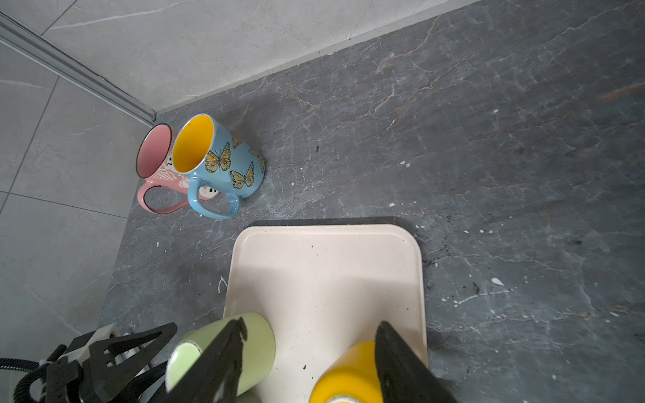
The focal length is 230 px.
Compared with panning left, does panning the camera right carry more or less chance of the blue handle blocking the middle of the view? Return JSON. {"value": "less"}
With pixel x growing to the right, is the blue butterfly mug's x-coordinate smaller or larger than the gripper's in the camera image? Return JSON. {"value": "smaller"}
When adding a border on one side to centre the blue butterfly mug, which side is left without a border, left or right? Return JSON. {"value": "right"}
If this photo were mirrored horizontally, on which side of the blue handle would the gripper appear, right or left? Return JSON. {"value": "left"}
